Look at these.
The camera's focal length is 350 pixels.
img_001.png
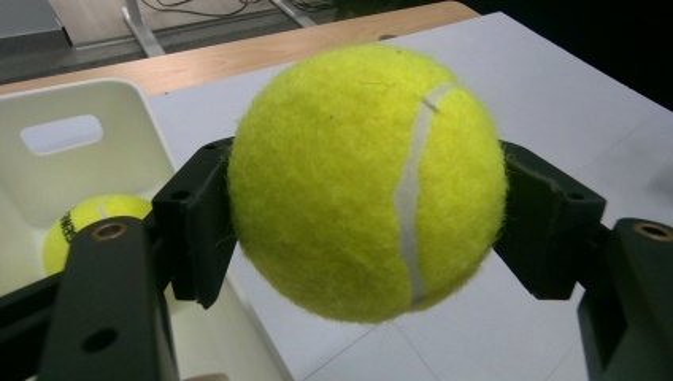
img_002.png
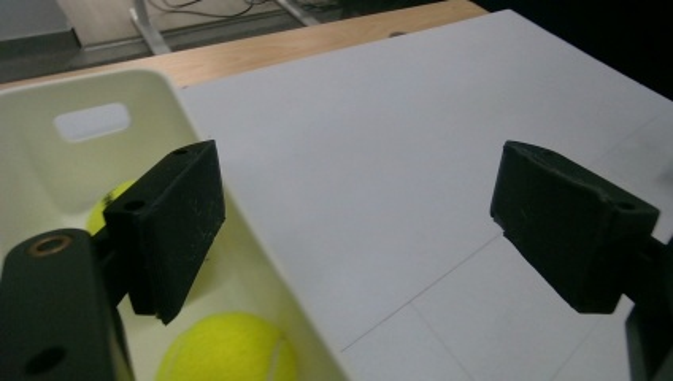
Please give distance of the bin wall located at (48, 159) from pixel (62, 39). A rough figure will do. Around 169 cm
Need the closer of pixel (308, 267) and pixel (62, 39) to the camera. Pixel (308, 267)
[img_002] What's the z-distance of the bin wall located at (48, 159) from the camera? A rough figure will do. Around 22 cm
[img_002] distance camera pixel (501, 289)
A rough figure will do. Around 26 cm
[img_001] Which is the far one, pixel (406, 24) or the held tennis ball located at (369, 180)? Pixel (406, 24)
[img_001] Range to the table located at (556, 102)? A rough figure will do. Around 46 cm
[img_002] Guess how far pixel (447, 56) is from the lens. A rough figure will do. Around 49 cm
